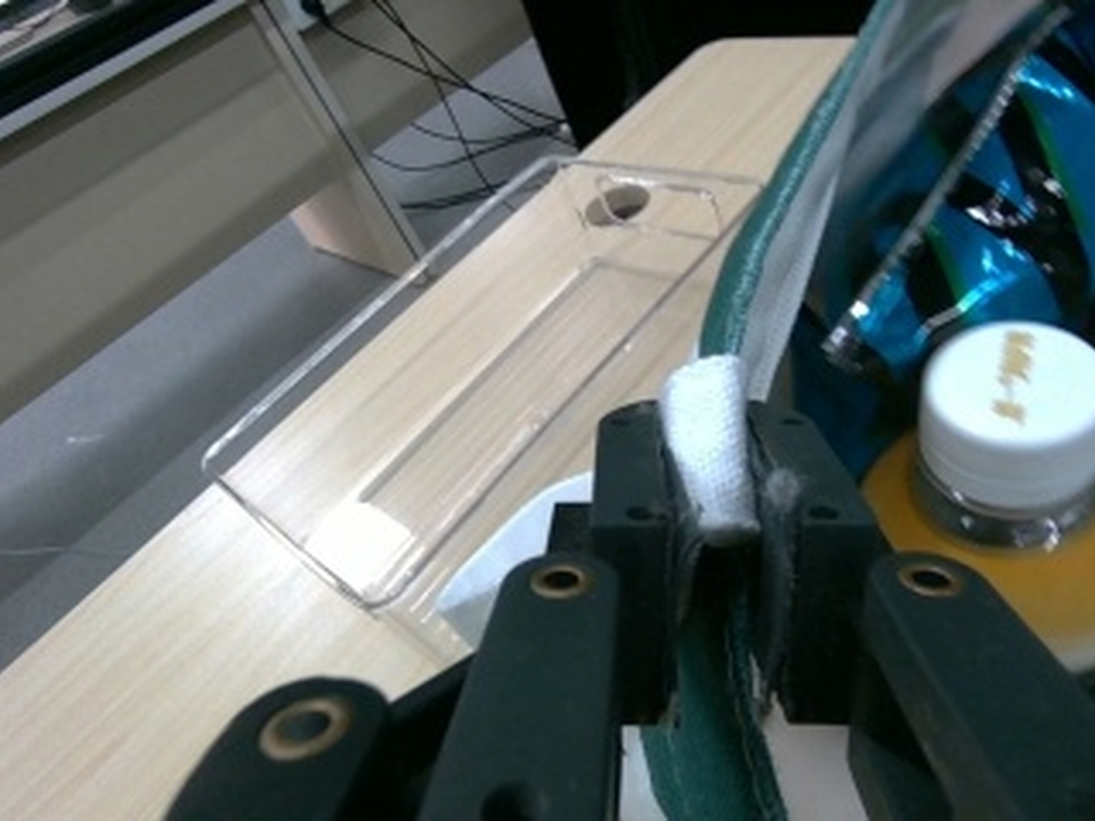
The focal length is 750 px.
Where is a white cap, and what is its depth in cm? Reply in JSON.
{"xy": [1021, 391], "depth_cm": 12.4}
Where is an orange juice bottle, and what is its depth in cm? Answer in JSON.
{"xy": [1004, 487], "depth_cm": 12.6}
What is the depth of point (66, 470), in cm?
167.7
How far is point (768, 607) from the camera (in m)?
0.082
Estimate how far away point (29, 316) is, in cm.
123.7
